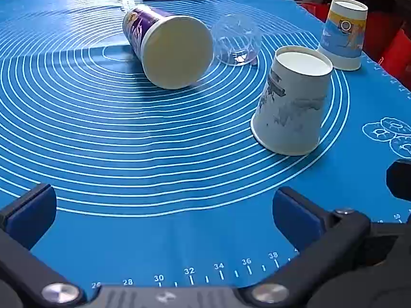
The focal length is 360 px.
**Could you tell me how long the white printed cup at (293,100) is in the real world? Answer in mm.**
Somewhere around 97mm.

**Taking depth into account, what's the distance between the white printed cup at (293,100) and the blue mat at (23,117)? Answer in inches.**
About 10.2in, straight-line.

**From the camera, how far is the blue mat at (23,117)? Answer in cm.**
I'd say 34.6cm.

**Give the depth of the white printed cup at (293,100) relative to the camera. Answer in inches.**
Roughly 11.2in.

